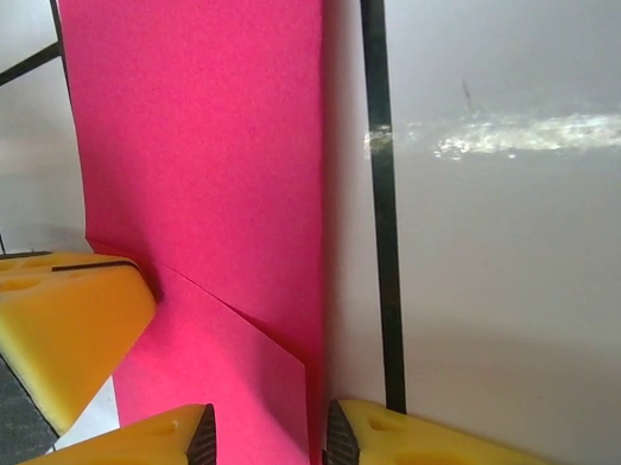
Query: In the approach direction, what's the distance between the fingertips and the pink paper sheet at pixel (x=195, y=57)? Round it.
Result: 3 cm
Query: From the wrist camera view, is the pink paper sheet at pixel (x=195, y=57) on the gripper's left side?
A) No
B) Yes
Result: B)
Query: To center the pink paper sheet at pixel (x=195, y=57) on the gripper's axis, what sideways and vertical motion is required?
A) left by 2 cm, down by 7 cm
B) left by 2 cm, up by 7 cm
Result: B)
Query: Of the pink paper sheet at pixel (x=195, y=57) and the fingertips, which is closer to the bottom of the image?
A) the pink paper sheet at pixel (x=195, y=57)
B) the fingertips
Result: B)
